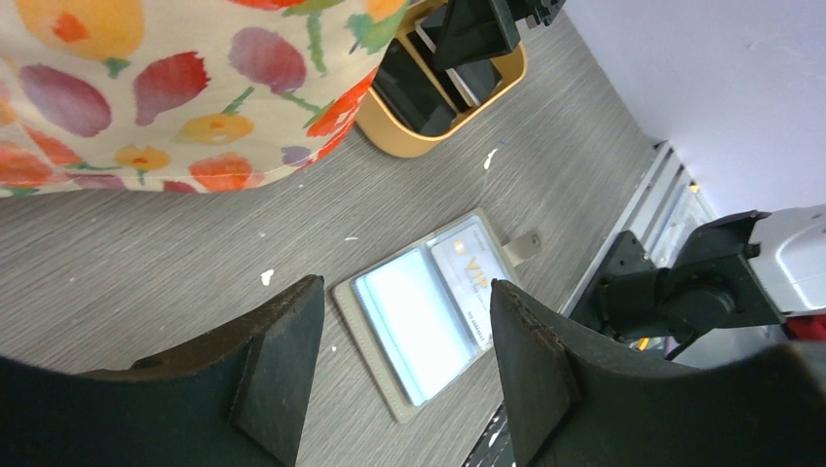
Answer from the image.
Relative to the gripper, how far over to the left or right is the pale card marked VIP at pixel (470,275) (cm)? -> The left/right gap between the gripper fingers and the pale card marked VIP at pixel (470,275) measures 4.9 cm right.
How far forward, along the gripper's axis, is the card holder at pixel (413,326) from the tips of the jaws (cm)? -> Along the gripper's pointing direction, the card holder at pixel (413,326) lies ahead of the fingertips by 5.7 cm.
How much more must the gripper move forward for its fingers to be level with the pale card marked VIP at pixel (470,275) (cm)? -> Along where the gripper points, the separation between its tips and the pale card marked VIP at pixel (470,275) is 10.9 cm.
